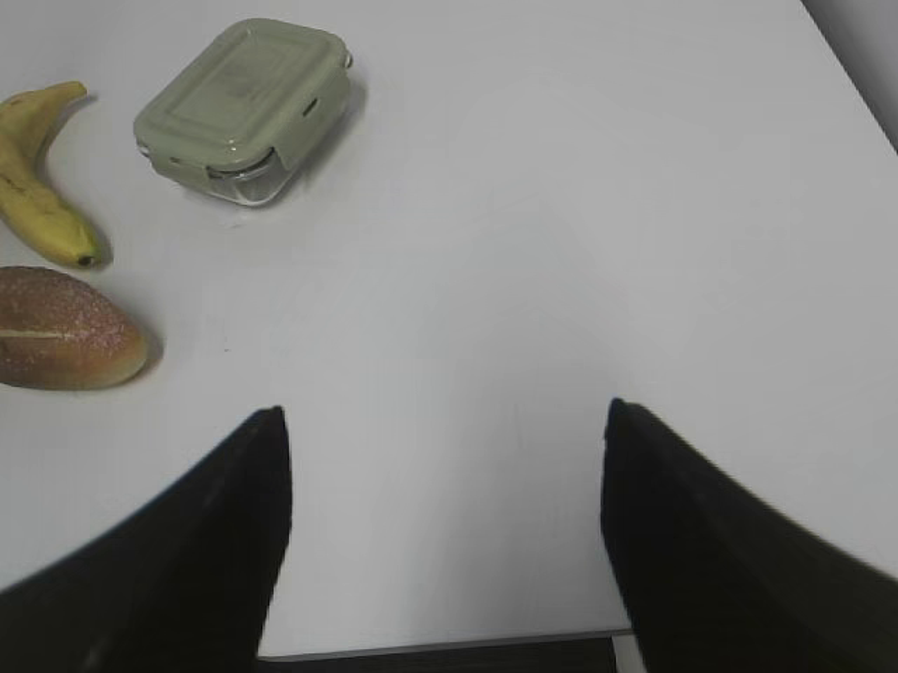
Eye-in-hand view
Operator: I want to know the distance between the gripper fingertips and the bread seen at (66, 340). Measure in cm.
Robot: approximately 30.8cm
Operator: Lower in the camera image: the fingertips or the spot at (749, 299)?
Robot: the fingertips
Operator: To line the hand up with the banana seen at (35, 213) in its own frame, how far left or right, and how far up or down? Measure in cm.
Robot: left by 25.2cm, then down by 5.2cm
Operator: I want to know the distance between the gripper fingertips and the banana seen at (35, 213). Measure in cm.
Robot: approximately 41.9cm
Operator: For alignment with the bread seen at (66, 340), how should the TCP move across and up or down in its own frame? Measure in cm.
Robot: left by 19.1cm, then down by 8.8cm
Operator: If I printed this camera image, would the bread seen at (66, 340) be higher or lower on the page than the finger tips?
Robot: higher
